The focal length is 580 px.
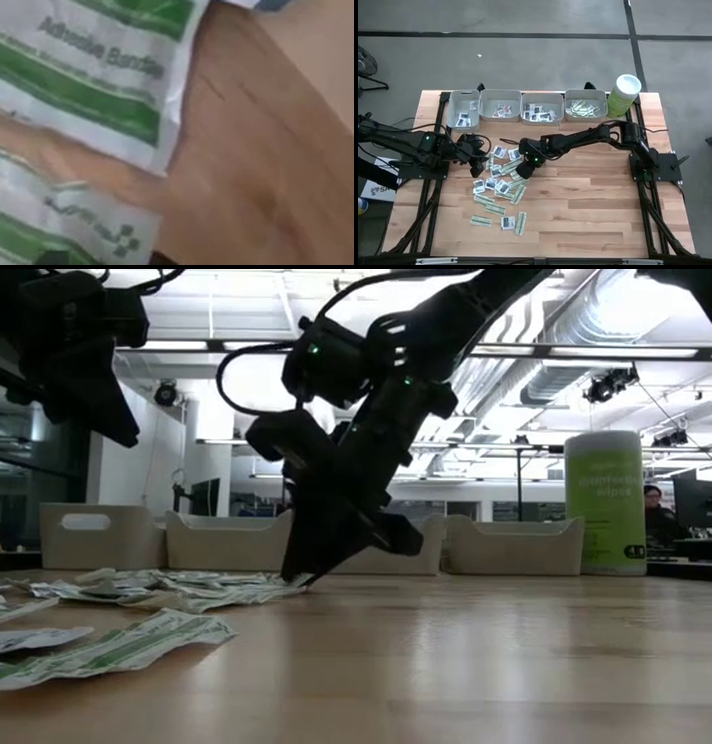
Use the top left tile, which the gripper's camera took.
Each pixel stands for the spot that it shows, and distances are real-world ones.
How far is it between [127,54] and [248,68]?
0.069ft

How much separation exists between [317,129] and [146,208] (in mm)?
32

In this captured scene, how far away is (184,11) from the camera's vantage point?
10.4 cm

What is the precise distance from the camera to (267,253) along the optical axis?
0.340ft

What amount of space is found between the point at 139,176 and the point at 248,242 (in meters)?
0.022

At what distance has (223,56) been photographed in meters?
0.105

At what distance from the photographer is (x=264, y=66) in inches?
4.09

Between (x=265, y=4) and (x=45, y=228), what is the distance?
57mm

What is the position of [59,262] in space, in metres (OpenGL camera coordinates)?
(-0.020, -0.022, -0.096)

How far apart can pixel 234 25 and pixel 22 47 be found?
0.130ft

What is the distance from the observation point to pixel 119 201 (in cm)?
10.9

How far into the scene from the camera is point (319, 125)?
4.01 inches

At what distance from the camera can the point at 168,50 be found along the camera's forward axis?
0.105m

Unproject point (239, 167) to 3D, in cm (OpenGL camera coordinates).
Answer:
(1.0, -0.6, -10.5)

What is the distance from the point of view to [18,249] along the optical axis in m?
0.113

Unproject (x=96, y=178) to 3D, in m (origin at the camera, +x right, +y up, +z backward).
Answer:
(-0.016, -0.009, -0.111)

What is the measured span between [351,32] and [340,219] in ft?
0.099

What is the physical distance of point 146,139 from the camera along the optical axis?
106 millimetres
